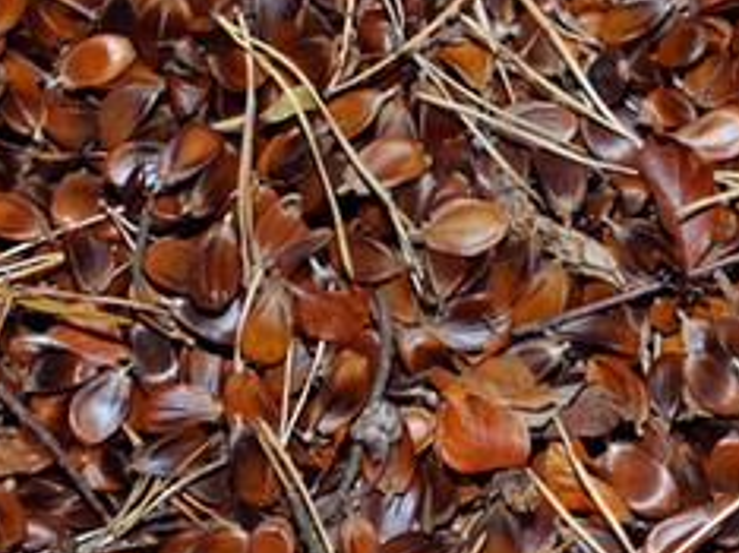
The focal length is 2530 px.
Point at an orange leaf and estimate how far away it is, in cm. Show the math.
Position in the image: (680, 194)
Edges: (661, 143), (705, 254)
Apparent span = sqrt((705 - 661)**2 + (254 - 143)**2) = 119 px
Real span ~ 2.3 cm
Depth = focal length * real span / apparent span = 2530 * 2.3 / 119 = 48.9 cm
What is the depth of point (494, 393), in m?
0.475
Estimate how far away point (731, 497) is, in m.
0.477
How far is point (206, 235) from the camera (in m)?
0.483
